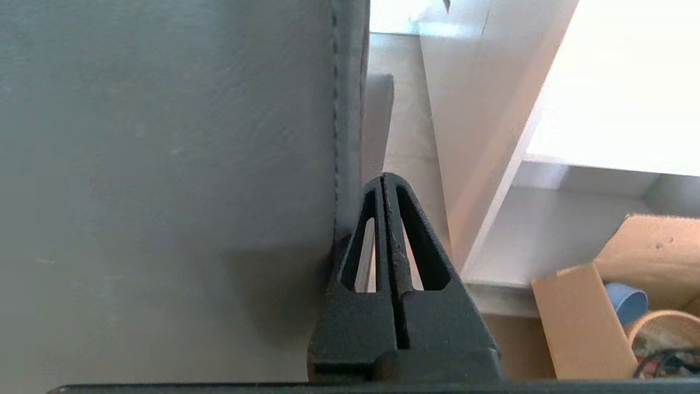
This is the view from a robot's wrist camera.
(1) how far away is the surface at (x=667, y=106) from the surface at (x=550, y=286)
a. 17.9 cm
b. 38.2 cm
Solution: b
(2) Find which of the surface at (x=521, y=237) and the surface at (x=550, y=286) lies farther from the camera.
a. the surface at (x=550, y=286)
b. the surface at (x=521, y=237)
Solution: b
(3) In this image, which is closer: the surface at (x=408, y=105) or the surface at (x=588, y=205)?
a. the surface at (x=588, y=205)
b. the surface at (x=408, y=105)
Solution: a
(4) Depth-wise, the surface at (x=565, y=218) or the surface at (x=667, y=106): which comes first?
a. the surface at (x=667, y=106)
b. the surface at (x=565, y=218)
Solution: a
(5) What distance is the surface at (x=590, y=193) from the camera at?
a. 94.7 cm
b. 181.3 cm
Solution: a
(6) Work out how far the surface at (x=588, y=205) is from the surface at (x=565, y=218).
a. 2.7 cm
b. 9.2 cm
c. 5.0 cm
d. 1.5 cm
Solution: b
